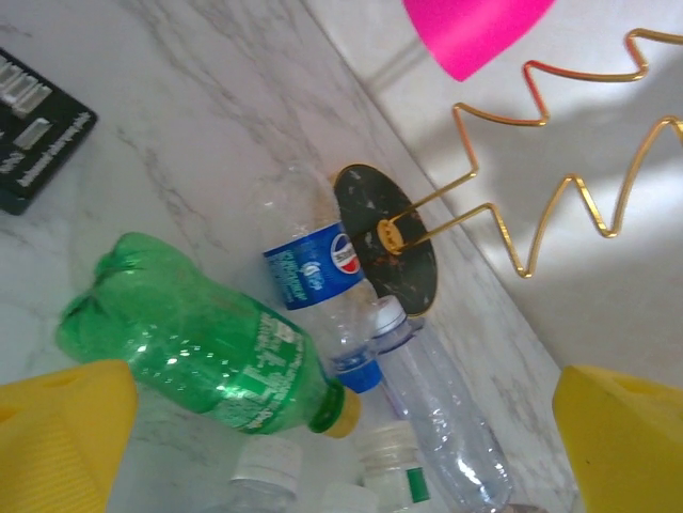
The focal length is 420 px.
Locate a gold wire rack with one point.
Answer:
(388, 236)

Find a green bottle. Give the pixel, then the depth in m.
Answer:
[203,347], 0.176 m

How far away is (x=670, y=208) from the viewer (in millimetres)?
469

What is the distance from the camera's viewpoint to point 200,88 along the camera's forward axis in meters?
0.313

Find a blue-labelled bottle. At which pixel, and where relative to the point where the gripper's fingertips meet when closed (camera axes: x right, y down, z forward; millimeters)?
[320,273], offset (-13, -18, 161)

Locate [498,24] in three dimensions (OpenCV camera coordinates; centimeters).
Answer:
(10.0, -14.4, 25.9)

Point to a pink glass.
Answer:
(475, 33)

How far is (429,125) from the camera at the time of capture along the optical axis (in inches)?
20.41

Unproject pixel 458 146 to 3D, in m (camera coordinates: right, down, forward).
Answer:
(0.148, -0.134, 0.520)

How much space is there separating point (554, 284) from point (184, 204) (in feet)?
1.686

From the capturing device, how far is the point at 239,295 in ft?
0.673

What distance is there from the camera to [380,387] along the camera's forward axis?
1.082 feet

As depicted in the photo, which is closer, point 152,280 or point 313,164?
point 152,280

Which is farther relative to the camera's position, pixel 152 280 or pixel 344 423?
pixel 344 423

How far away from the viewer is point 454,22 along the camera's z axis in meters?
0.262

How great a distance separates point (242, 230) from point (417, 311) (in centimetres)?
17.4

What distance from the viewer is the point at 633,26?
0.392 m

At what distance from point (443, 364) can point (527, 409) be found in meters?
0.268

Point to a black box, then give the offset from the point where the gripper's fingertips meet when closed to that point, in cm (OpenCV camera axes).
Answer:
(37, 128), offset (-14.6, -9.0, 10.3)

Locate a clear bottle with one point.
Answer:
[443,422]

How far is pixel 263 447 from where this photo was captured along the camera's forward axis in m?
0.197

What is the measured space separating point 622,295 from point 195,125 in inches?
22.16
